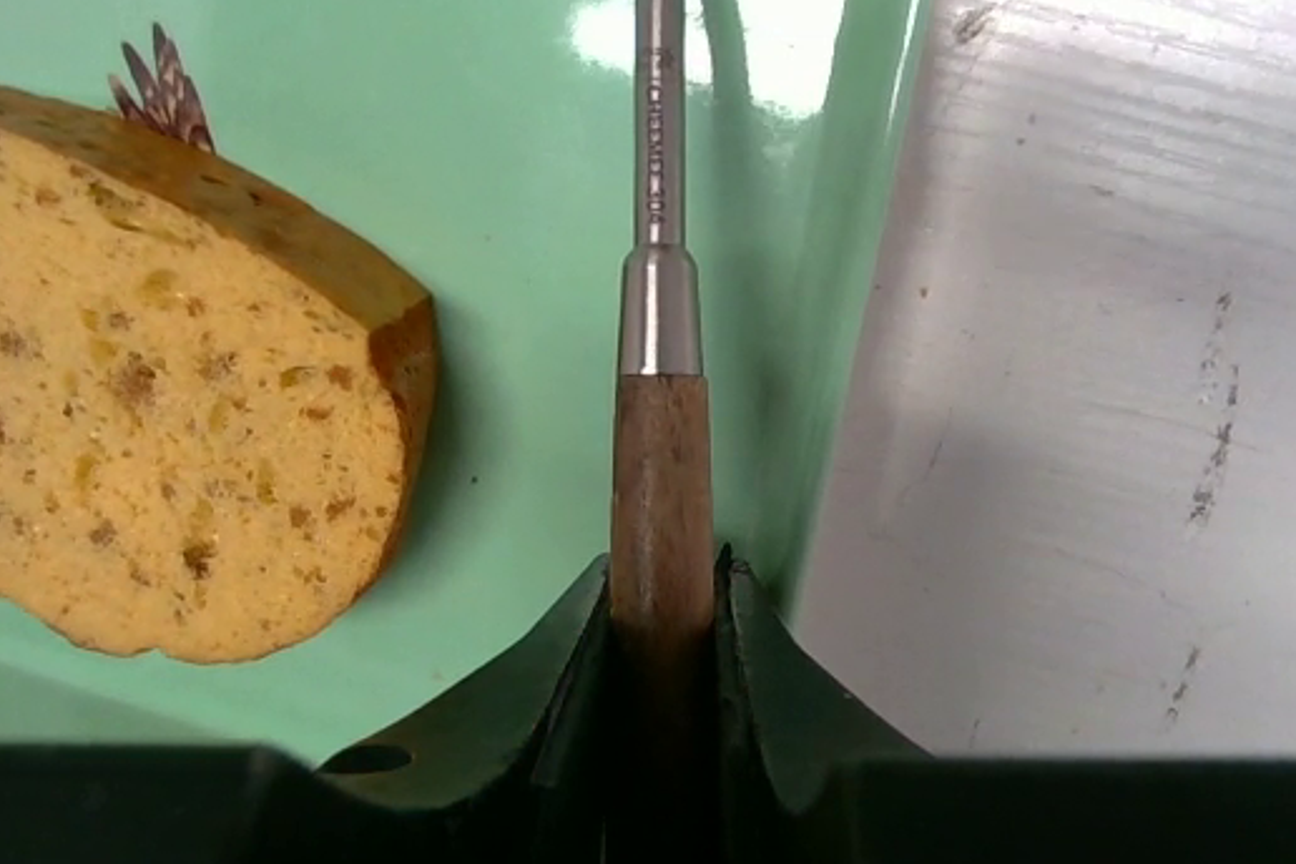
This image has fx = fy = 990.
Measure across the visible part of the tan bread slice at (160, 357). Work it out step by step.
Physical span ≈ 8.0 cm
Edges: (132, 650), (181, 145)
Apparent span = √((181 − 132)² + (650 − 145)²) = 507 px
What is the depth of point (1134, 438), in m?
0.138
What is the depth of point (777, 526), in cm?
15.0
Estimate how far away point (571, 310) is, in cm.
14.9
